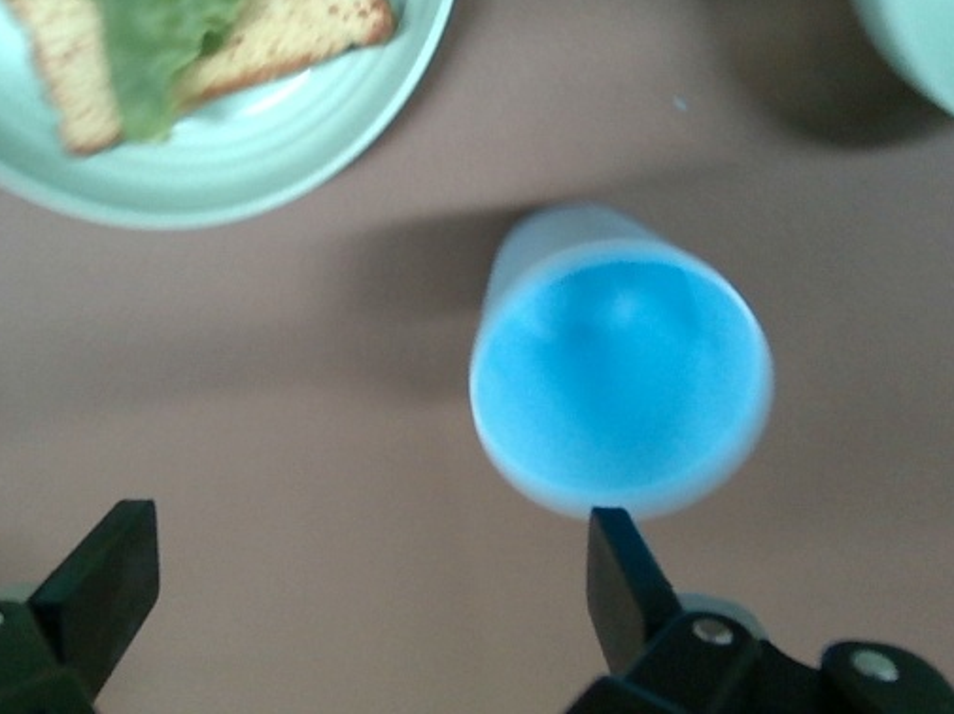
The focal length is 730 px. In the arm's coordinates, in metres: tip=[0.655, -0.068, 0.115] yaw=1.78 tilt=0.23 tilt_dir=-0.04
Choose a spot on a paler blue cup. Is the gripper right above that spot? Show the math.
Paler blue cup: pixel (622, 373)
Going straight down, the gripper lands at: (410, 332)
Error right in the picture: about 0.077 m
Error up in the picture: about -0.007 m
Picture right, in the arm's axes = (cos(yaw), sin(yaw)) = (cos(1.78), sin(1.78)) = (-0.208, 0.978)
Picture up, in the arm's axes = (-sin(yaw), cos(yaw)) = (-0.978, -0.208)
Move = error right * picture right + error up * picture up = 0.077 * (-0.208, 0.978) + (-0.007) * (-0.978, -0.208) = (-0.009, 0.077) m
Goal = tip + move = (0.655, -0.068) + (-0.009, 0.077) = (0.646, 0.009) m
Distance to move = sqrt((-0.009)^2 + 0.077^2) = 0.078 m
Lined up (within 0.02 m)? 0.078 >= 0.02, so no
